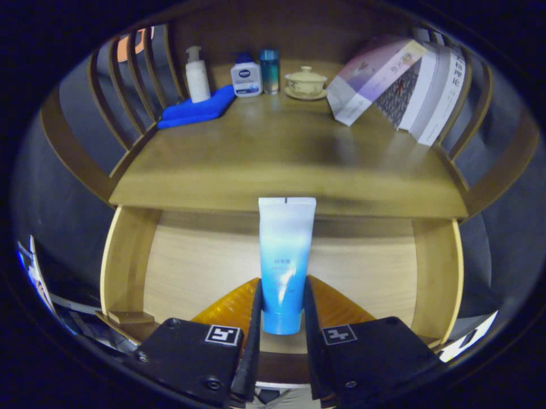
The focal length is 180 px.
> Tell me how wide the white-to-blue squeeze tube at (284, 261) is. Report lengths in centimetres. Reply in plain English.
Close to 3.2 centimetres.
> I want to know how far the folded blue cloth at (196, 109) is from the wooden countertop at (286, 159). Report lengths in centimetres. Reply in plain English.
That's roughly 22.2 centimetres.
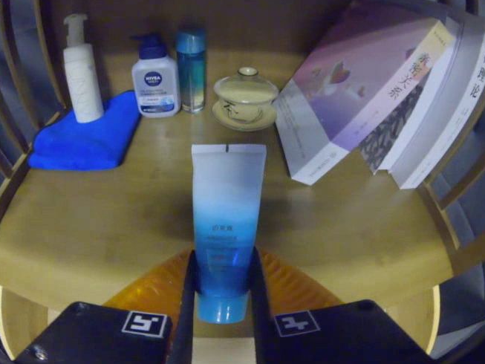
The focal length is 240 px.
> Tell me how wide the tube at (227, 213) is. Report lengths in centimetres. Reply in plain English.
Close to 3.1 centimetres.
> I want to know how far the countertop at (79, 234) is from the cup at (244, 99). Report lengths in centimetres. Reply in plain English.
That's roughly 24.5 centimetres.
